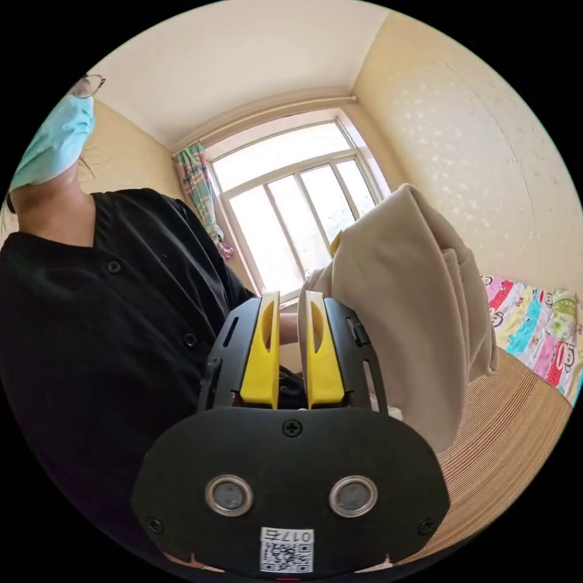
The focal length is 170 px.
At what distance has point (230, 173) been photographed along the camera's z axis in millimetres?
1567

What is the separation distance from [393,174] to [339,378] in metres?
2.264

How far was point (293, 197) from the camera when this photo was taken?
1.676 m

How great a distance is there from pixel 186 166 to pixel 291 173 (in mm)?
1189

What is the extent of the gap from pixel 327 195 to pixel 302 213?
36.5 cm

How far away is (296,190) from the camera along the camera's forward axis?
65.33 inches

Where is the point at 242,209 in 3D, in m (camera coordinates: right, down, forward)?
(-0.539, -0.947, 1.684)

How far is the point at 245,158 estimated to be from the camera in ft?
5.014

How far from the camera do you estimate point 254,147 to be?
1497 millimetres

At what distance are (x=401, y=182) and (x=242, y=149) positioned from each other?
1893mm

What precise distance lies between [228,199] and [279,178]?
0.609m

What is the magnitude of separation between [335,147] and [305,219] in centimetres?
104.1

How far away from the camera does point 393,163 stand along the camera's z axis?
1384 mm

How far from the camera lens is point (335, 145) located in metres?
1.520

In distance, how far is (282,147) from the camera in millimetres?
1513

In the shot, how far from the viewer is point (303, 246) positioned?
179.6 centimetres

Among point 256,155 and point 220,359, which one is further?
point 256,155

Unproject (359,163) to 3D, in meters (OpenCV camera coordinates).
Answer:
(0.818, -1.592, 1.577)

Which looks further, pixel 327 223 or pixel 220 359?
pixel 327 223

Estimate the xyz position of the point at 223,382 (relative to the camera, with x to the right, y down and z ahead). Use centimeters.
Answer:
(-2.9, 3.6, 6.2)
